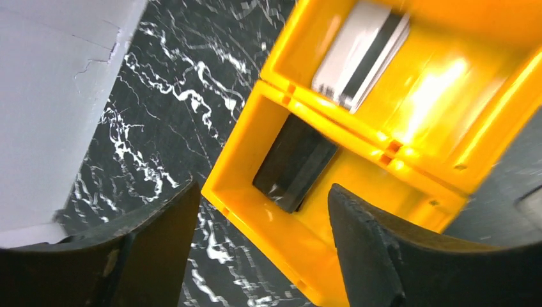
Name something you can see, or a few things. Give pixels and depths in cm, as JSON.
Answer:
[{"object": "dark credit card", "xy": [296, 163], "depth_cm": 28.2}, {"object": "orange tray", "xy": [282, 237], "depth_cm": 24.5}]

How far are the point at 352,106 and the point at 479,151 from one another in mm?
109

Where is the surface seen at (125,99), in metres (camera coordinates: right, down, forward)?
(-0.240, -0.097, 0.468)

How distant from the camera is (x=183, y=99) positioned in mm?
395

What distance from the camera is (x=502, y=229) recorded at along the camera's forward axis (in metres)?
0.209

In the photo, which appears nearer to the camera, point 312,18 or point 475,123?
point 475,123

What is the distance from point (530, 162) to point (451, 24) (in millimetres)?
122

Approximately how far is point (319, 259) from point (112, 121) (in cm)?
42.9

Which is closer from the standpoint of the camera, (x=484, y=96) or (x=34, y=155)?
(x=484, y=96)

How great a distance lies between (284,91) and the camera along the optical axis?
220 millimetres

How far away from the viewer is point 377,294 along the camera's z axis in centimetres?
8.7

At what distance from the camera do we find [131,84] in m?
0.461

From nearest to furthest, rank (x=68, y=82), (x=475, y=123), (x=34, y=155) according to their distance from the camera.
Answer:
1. (x=475, y=123)
2. (x=68, y=82)
3. (x=34, y=155)

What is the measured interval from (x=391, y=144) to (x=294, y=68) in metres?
0.114

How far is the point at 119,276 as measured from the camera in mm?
72

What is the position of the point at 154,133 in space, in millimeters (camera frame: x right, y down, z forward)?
(-172, -35, 425)

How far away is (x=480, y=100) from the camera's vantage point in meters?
0.216

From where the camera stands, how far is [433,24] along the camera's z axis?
0.234m
